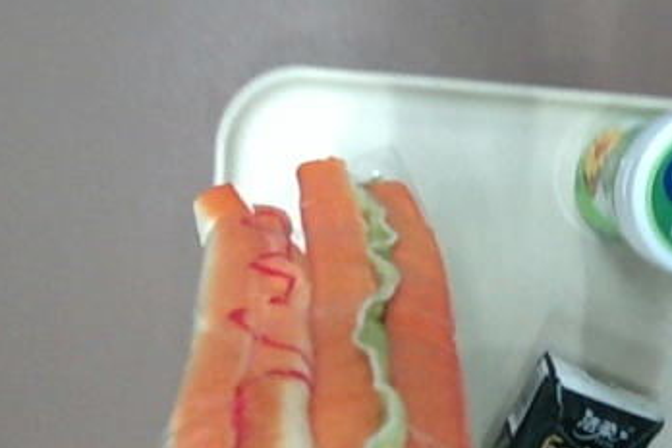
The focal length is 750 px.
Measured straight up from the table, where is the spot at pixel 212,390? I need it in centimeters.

19.7 cm

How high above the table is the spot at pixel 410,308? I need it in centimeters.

17.7 cm

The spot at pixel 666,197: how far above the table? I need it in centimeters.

8.5 cm

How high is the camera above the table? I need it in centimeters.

31.2 cm

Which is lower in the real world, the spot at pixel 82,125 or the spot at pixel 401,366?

The spot at pixel 82,125

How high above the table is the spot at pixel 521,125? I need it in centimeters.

0.0 cm

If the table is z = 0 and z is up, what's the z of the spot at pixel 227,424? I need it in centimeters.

20.3 cm

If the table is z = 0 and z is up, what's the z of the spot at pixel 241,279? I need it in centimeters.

17.3 cm

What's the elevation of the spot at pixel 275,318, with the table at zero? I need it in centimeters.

18.3 cm

